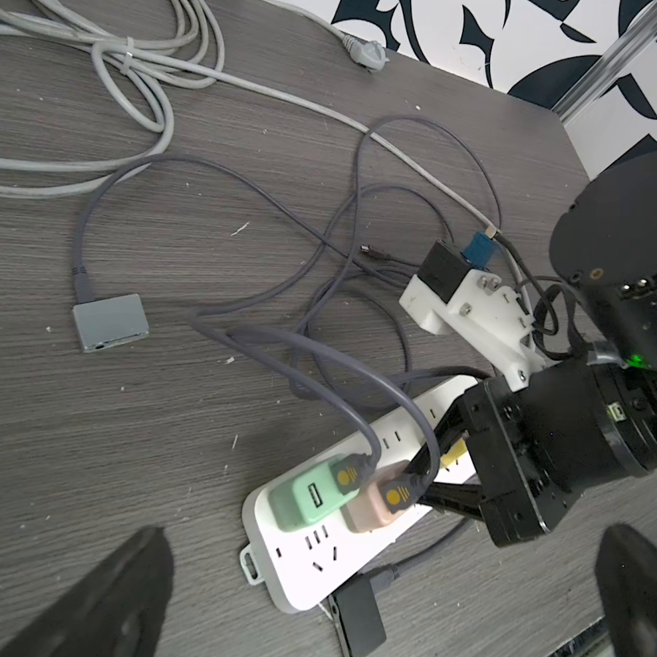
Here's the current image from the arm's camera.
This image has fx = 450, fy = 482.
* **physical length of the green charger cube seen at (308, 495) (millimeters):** 59
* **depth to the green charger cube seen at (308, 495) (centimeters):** 26
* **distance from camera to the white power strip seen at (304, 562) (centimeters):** 27
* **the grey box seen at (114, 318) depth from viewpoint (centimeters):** 30
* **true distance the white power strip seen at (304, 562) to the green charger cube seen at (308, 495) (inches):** 2
